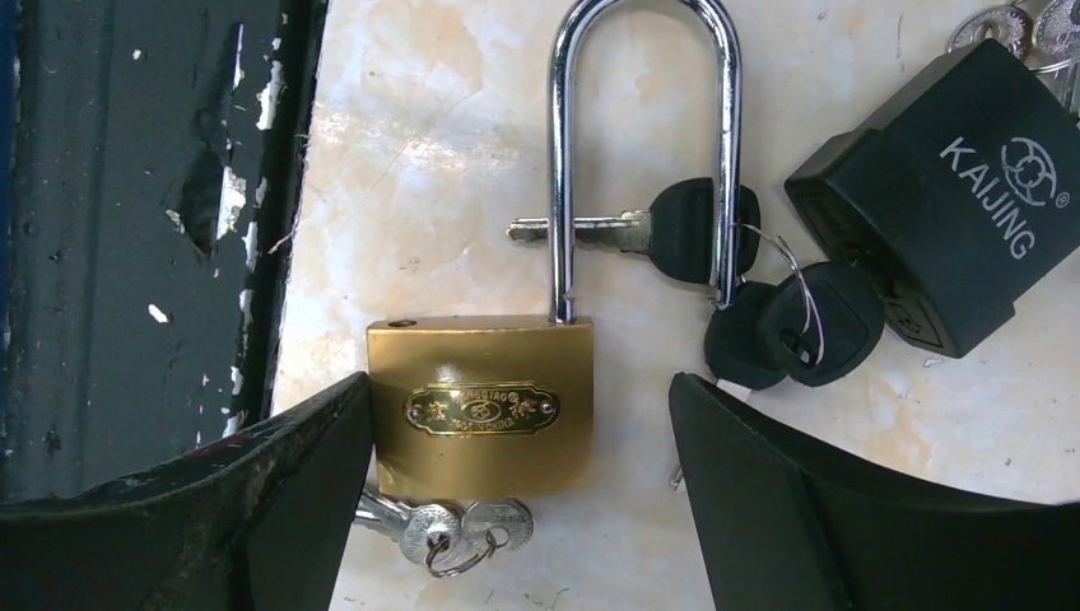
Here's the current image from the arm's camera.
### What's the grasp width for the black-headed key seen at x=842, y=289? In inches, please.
Approximately 1.1in.

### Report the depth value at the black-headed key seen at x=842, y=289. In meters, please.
Approximately 0.127m.

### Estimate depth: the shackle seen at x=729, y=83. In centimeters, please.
Approximately 13.2cm.

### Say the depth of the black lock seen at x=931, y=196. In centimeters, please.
Approximately 11.5cm.

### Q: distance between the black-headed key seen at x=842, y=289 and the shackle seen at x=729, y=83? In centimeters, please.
Approximately 5.6cm.

